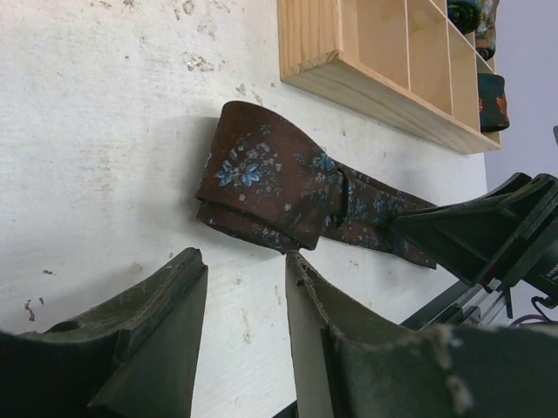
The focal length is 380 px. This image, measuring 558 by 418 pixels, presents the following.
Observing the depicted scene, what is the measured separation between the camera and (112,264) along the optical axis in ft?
0.560

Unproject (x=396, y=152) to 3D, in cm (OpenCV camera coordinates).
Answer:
(12.5, -6.0, 41.5)

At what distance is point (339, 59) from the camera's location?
0.244 meters

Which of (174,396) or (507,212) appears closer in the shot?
(174,396)

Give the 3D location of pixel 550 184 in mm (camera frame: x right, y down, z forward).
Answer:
(198, -18, 285)

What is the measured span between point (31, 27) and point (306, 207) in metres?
0.149

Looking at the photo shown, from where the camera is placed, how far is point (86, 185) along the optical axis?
0.164 metres

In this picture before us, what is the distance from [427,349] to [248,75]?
0.241m

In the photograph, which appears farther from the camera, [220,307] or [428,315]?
[428,315]

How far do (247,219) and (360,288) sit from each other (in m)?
0.191

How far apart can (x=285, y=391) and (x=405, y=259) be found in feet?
0.659

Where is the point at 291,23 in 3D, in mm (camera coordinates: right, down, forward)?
(9, -131, 267)

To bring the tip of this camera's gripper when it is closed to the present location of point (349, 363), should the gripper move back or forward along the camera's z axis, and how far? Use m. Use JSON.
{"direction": "back", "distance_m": 0.104}

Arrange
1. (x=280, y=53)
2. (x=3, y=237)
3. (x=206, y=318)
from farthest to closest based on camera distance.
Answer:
(x=280, y=53) > (x=206, y=318) > (x=3, y=237)

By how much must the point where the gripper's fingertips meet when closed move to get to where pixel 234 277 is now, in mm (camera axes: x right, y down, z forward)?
(-13, 23, 79)

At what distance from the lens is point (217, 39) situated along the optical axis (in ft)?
0.755

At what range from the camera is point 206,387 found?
20.6 centimetres

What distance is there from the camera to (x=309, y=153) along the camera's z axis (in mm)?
198

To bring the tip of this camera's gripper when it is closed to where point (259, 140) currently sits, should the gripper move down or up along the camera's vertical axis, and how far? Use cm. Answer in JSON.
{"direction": "up", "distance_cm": 5.2}

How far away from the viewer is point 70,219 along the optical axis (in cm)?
15.8

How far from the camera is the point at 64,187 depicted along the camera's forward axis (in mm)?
157

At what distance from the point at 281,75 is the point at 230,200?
5.34 inches

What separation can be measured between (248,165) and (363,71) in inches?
5.30

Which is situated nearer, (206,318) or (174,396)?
(174,396)

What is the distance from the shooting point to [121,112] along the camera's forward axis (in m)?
0.179

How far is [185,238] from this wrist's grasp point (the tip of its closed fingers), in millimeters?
65

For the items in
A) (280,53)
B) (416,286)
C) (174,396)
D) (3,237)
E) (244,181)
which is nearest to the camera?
(174,396)
